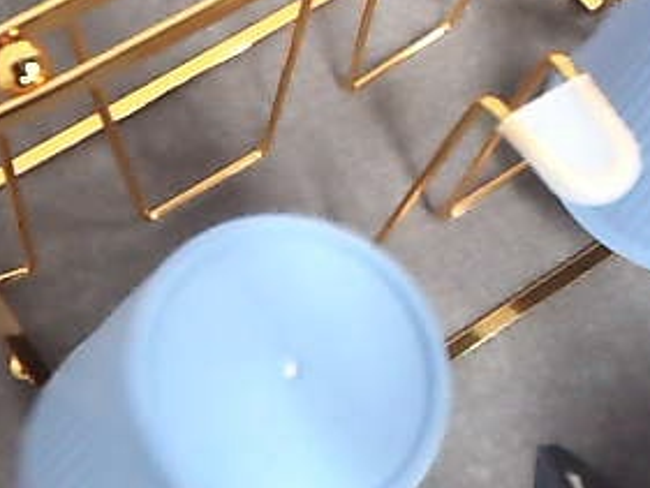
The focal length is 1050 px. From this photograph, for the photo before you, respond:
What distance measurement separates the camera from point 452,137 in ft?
0.734

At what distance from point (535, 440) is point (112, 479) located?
18.4cm

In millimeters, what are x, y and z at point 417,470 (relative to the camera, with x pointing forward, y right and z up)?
(172, 15, -37)

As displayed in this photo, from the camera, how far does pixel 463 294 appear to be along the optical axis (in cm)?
34.4

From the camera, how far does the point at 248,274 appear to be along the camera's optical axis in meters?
0.180

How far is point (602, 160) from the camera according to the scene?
20.2 centimetres

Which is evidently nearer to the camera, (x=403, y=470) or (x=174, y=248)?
(x=403, y=470)

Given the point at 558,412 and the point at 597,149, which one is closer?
the point at 597,149

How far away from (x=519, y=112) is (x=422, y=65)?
0.169m

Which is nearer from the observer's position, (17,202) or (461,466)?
(17,202)

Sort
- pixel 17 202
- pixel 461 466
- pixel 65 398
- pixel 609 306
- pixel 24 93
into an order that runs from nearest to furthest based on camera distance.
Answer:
pixel 24 93
pixel 65 398
pixel 17 202
pixel 461 466
pixel 609 306

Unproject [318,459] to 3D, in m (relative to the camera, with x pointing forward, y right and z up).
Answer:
(0.171, -0.001, -0.035)

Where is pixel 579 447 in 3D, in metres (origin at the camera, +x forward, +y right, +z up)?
(0.335, 0.079, -0.064)

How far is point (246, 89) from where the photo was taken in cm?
35.5

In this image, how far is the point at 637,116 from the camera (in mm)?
275

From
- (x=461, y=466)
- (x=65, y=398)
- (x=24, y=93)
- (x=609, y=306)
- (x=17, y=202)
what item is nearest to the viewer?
(x=24, y=93)

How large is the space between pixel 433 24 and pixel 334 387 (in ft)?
0.735

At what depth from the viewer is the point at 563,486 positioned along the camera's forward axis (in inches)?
4.46

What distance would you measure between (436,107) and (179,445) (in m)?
0.219

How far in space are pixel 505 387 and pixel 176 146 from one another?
0.132m

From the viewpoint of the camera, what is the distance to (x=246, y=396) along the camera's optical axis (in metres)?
0.174

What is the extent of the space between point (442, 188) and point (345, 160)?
3.4 cm

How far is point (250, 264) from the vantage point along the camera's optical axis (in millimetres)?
181
